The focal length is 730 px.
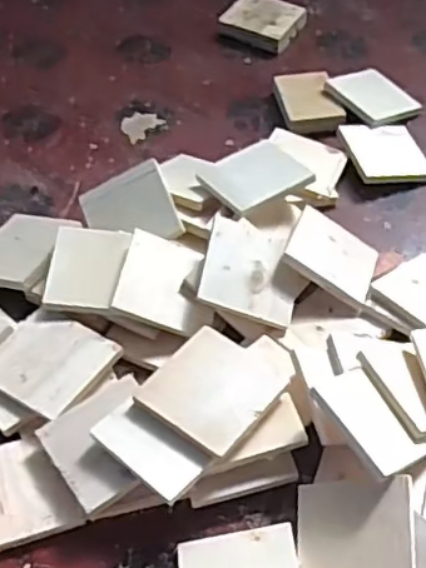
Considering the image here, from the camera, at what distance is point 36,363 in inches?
25.02

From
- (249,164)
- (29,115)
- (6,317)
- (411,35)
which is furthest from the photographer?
(411,35)

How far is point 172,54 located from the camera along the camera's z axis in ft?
3.214

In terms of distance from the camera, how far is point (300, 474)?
57.3 centimetres

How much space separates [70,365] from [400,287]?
0.313 m

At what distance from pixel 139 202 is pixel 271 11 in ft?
1.285

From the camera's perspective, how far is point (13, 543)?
1.812 feet

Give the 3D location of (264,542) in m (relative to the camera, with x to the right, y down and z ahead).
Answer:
(0.039, 0.197, 0.532)

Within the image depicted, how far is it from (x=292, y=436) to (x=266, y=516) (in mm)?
69

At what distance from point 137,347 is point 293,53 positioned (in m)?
0.505

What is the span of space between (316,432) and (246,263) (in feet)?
0.579

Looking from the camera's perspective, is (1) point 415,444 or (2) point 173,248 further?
(2) point 173,248

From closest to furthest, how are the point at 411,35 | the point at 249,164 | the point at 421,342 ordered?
the point at 421,342, the point at 249,164, the point at 411,35

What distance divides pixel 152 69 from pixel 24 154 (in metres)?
0.209

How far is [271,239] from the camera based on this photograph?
2.283ft

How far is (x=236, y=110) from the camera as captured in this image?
90.0 centimetres

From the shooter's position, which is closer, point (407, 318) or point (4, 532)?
point (4, 532)

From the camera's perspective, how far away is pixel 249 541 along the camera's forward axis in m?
0.533

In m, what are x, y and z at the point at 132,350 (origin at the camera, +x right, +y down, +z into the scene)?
(-0.071, 0.062, 0.665)

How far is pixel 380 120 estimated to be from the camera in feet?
2.807

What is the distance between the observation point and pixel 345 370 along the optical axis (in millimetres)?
594

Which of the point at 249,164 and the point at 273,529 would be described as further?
the point at 249,164

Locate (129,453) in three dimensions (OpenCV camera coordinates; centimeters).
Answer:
(-6.3, 13.1, 55.7)
